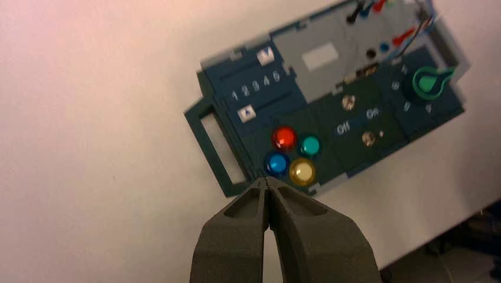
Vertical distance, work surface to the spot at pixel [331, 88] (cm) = 8.6
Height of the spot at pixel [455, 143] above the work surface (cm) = 0.0
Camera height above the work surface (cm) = 39.7
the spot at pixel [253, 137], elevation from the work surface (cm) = 8.7
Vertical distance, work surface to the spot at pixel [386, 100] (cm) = 8.6
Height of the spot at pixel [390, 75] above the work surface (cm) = 8.6
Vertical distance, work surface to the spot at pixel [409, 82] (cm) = 10.1
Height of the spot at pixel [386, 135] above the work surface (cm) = 8.6
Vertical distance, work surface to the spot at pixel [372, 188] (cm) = 0.0
